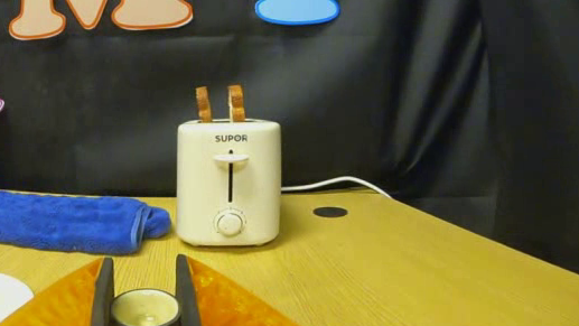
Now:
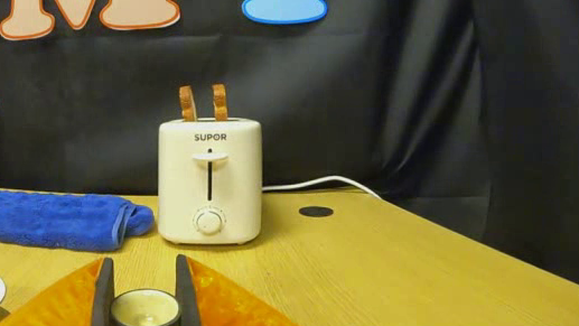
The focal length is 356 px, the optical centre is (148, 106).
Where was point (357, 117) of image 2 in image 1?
[369, 117]
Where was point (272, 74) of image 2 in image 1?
[285, 75]
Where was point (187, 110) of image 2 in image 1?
[204, 111]
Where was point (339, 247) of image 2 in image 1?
[356, 246]
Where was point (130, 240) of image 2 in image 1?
[148, 242]
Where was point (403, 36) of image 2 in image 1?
[414, 37]
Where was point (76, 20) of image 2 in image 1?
[88, 20]
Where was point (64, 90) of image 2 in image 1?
[75, 90]
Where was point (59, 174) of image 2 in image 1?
[70, 175]
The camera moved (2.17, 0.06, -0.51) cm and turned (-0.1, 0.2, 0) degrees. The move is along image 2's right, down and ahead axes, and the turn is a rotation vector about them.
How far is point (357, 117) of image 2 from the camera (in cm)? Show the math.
Same point in image 1: (369, 117)
Lens distortion: too large to triangulate
Estimated depth ≈ 59.2 cm
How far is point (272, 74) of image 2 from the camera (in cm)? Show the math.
Same point in image 1: (285, 75)
Lens distortion: too large to triangulate
Estimated depth ≈ 64.6 cm
